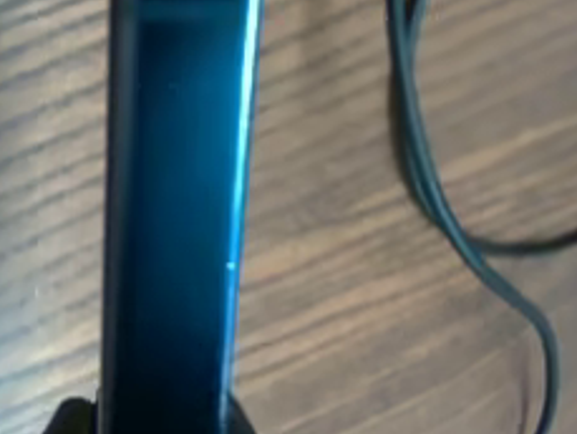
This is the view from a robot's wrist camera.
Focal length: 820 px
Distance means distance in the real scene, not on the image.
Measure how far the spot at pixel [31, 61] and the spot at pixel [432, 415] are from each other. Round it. Approx. 22 cm.
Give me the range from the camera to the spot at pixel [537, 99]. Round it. Approx. 30 cm.
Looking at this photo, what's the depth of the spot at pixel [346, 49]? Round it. Approx. 23 cm.
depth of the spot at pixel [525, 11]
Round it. Approx. 28 cm.
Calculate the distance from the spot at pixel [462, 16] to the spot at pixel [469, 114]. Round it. Approx. 3 cm.
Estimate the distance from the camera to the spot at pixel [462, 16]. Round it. Approx. 26 cm.
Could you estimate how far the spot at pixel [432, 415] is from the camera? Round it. Approx. 33 cm.
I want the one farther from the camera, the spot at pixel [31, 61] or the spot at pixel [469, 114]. The spot at pixel [469, 114].
